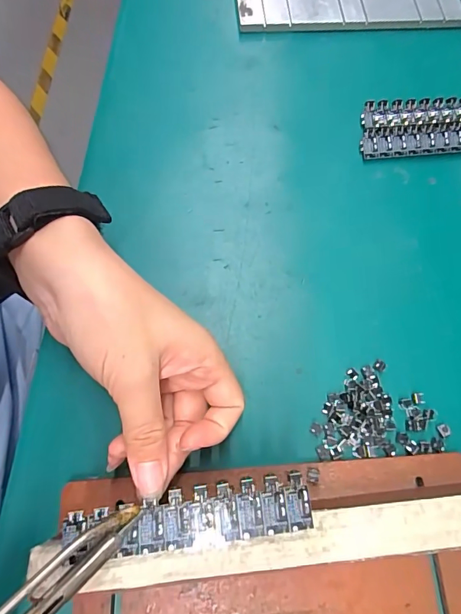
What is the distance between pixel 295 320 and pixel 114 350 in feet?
0.397

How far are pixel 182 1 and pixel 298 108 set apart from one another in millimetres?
147

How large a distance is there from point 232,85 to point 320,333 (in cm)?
20.5

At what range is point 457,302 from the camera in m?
0.265

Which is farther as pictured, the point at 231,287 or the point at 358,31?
the point at 358,31

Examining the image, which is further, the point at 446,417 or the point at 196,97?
the point at 196,97

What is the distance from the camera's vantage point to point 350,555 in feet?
0.635

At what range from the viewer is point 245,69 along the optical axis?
30.9 centimetres

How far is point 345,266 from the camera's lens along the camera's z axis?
269 mm

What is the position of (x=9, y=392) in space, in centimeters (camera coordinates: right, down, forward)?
(-16.8, 6.3, 32.2)

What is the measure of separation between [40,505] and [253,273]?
17.8 centimetres

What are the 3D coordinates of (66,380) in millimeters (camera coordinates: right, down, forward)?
(-97, 42, 250)

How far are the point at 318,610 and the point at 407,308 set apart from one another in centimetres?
16.9

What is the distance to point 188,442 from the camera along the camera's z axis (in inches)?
8.08

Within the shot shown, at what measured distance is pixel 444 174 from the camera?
0.288 meters

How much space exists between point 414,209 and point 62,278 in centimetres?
23.7

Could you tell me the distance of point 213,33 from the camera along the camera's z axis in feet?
1.035

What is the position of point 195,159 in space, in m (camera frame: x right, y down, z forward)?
(-0.025, -0.109, 0.287)

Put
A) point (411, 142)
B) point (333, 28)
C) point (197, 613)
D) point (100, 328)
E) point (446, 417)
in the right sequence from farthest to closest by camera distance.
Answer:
point (333, 28) → point (411, 142) → point (446, 417) → point (197, 613) → point (100, 328)

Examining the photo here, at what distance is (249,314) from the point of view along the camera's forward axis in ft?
0.854

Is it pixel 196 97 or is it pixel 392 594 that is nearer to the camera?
pixel 392 594

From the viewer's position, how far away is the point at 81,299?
182mm

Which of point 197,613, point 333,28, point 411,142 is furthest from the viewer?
point 333,28
